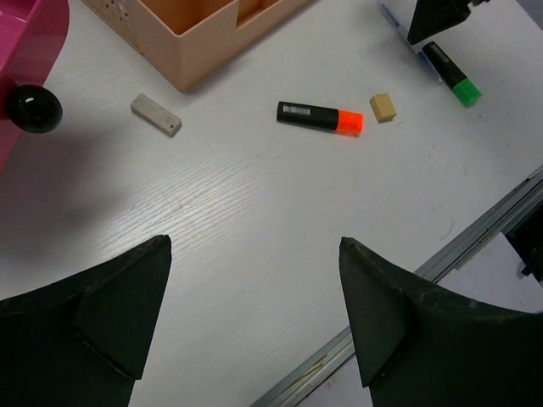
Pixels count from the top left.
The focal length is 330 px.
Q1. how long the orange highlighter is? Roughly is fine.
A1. Roughly 10 centimeters

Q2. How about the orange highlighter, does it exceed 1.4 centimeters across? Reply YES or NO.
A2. YES

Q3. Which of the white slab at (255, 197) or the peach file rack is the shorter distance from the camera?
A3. The peach file rack

